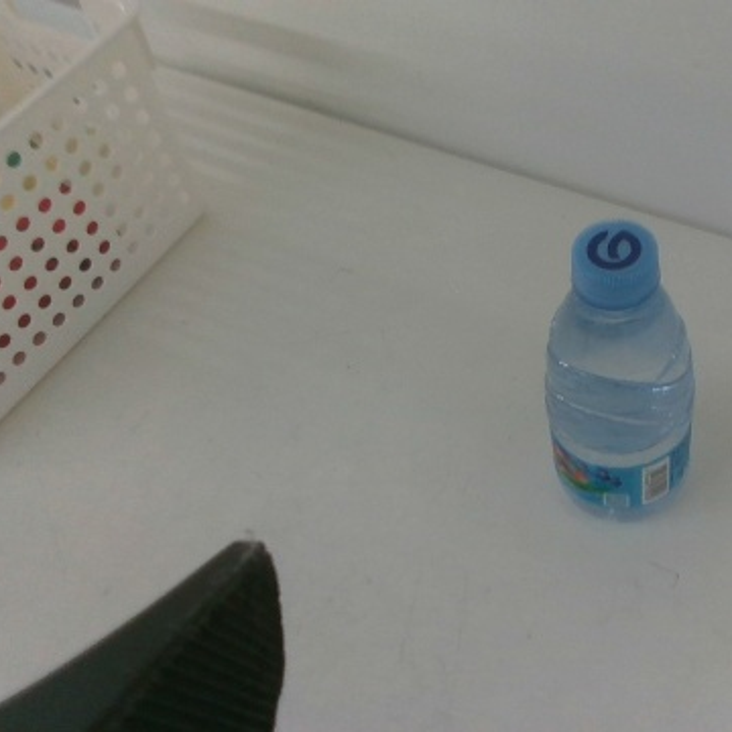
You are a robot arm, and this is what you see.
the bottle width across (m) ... 0.06
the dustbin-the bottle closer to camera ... bottle
